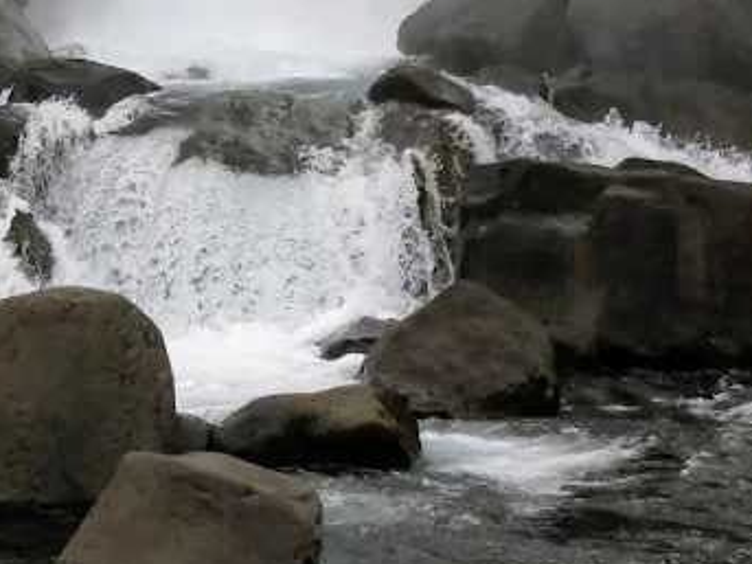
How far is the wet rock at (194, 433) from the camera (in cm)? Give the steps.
Edge pixels: (171, 433), (212, 433)
Actual size ≈ 30.0 cm
Size in the image = 212 - 171 = 41 px
Focal length ≈ 1880 px
Distance from the camera = focal length * actual size / size in the image = 1880 * 30.0 / 41 = 1375.6 cm
